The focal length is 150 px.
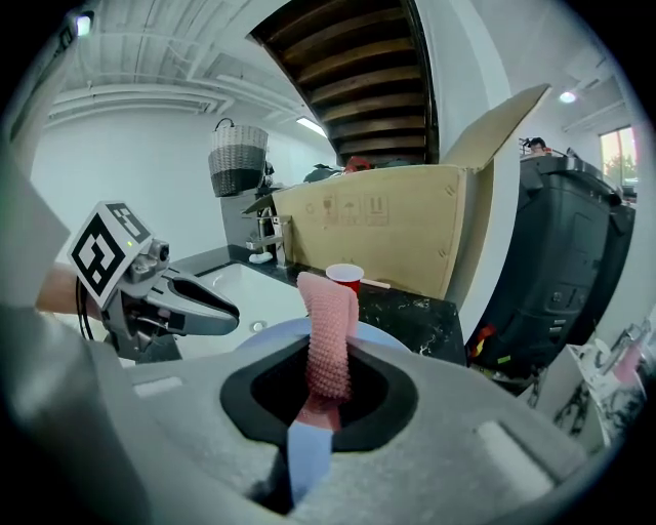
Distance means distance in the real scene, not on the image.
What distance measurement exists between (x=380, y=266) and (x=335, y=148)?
2.26 m

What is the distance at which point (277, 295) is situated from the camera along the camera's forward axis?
0.46 meters

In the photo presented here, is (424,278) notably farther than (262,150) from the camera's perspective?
No

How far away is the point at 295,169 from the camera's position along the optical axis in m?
3.01

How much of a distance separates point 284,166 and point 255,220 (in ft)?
8.50

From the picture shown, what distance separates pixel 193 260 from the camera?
0.58m

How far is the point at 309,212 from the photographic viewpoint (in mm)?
424

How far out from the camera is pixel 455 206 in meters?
0.23

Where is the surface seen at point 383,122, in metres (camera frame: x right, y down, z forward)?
(0.659, -1.585, 1.405)

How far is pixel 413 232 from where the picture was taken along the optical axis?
0.29 m

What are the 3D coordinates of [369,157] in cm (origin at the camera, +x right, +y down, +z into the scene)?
(62.3, -149.1, 201.0)

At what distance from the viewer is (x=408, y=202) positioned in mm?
272

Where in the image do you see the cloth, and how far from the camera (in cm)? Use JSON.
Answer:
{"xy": [329, 329], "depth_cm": 8.4}

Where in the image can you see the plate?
(304, 455)

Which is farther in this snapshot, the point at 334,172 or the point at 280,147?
the point at 280,147

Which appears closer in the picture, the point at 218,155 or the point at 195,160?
the point at 218,155

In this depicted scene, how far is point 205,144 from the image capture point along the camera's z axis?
1518 millimetres

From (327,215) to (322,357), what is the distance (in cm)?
35.7

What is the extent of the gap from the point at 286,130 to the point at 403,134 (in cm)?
230.6
